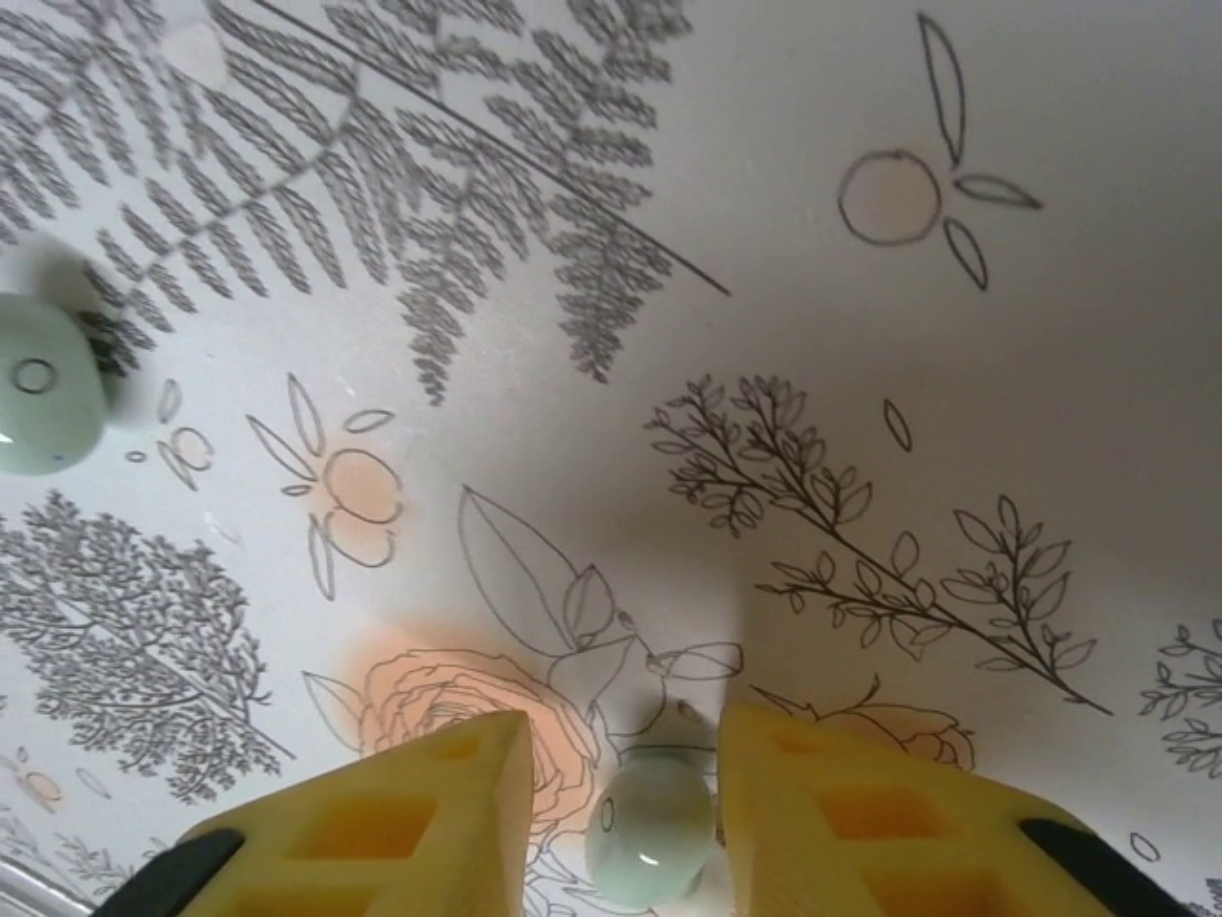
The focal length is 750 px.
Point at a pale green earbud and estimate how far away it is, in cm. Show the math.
Position in the image: (52, 400)
Opposite edges: (53, 306), (53, 470)
Apparent size = 470 - 306 = 164 px
Real size ≈ 2.0 cm
Depth = focal length * real size / apparent size = 750 * 2.0 / 164 = 9.1 cm
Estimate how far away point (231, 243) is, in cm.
8.1
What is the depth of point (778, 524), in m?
0.081
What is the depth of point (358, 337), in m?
0.083
